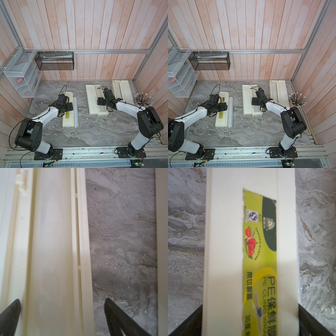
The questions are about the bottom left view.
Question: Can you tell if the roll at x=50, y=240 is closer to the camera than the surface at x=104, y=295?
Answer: yes

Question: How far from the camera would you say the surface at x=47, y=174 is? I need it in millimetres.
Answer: 120 mm

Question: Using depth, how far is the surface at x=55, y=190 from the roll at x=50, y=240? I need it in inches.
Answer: 2.6 in

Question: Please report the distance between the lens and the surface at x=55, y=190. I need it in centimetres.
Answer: 11.9 cm

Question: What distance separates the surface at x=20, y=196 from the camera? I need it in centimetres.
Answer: 9.9 cm

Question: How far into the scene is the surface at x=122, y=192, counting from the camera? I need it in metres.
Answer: 0.208 m

